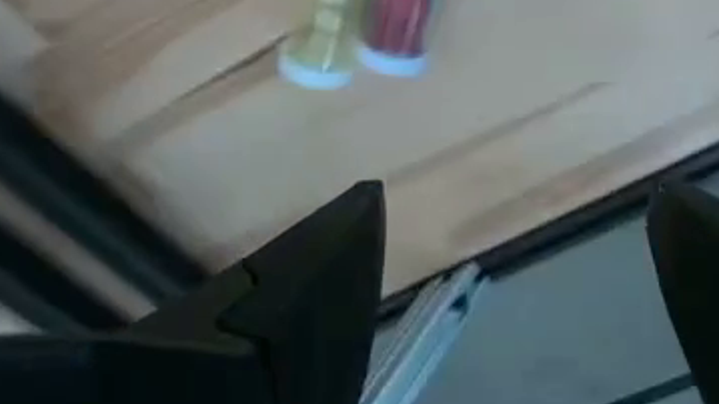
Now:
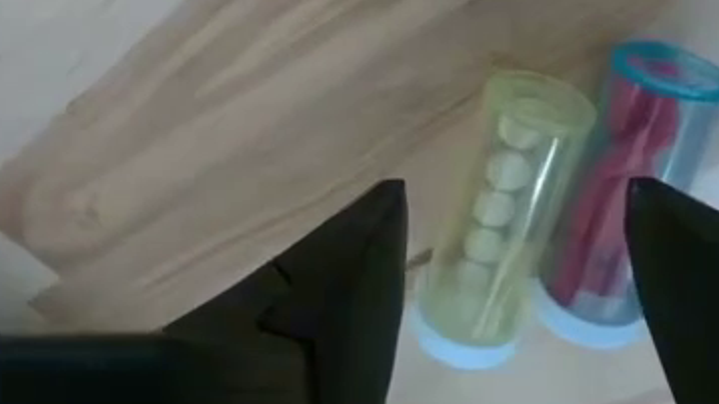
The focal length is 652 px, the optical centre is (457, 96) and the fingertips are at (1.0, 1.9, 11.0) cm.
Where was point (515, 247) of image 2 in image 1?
[345, 15]
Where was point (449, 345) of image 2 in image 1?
[310, 74]
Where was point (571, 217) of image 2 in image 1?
out of view
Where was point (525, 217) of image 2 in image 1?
out of view
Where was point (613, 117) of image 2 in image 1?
out of view
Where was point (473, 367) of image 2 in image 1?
[327, 87]
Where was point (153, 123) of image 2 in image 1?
out of view
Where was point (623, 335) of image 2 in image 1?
[414, 65]
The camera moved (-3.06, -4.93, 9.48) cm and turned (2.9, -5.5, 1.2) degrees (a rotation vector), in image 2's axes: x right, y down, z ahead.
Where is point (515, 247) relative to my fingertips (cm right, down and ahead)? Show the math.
In image 1: (345, 15)
Lens distortion: small
Without the rotation = (345, 15) rotated by (-2.9, 5.5, -1.2) degrees = (408, 51)
Parallax in y = 51 − 247 = -196 px
Pixels from centre = 51 − 96 = -45 px
Depth = (focal length × move down − pixels from centre × move ahead) / parallax = (652 × (-4.93) − (-45) × 9.48) / (-196) = (-3214.36 − (-426.6)) / (-196) = -2787.76 / (-196) = 14.2 cm
Right of the camera = (x − centre x) × depth / focal length = (515 − 457) × 14.2 / 652 = 1.3 cm
Down from the camera = (y − centre y) × depth / focal length = (247 − 96) × 14.2 / 652 = 3.3 cm
Offset = (right, down, depth) − fingertips = (1.3, 3.3, 14.2) − (1.0, 1.9, 11.0) = (0.3, 1.4, 3.2) cm
Between the fingers? no
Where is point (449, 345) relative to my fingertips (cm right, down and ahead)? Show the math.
In image 1: (310, 74)
Lens distortion: small
Without the rotation = (310, 74) rotated by (-2.9, 5.5, -1.2) degrees = (375, 110)
Parallax in y = 110 − 345 = -235 px
Pixels from centre = 110 − 96 = 14 px
Depth = (focal length × move down − pixels from centre × move ahead) / parallax = (652 × (-4.93) − 14 × 9.48) / (-235) = (-3214.36 − 132.72) / (-235) = -3347.08 / (-235) = 14.2 cm
Right of the camera = (x − centre x) × depth / focal length = (449 − 457) × 14.2 / 652 = -0.2 cm
Down from the camera = (y − centre y) × depth / focal length = (345 − 96) × 14.2 / 652 = 5.4 cm
Offset = (right, down, depth) − fingertips = (-0.2, 5.4, 14.2) − (1.0, 1.9, 11.0) = (-1.2, 3.5, 3.2) cm
Between the fingers? no
